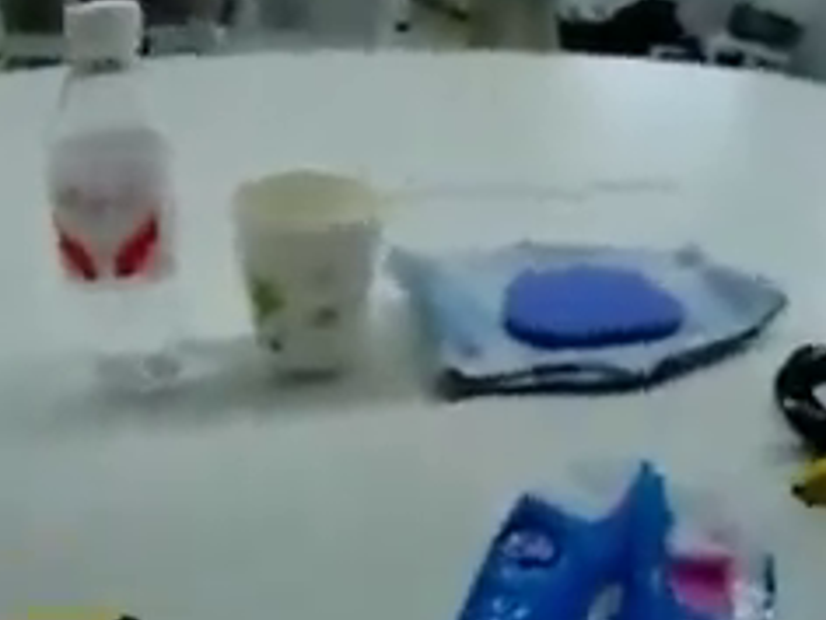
Query: In the camera image, which way does the gripper travel when it goes straight from the blue pouch at (589, 313) over to the paper cup at (309, 264): left or right?
1: right 2: left
Result: 2
Query: If I'm facing the camera, should I look to my left or right of the paper cup at (309, 264) to find the blue pouch at (589, 313)?
1: right 2: left
Result: 2
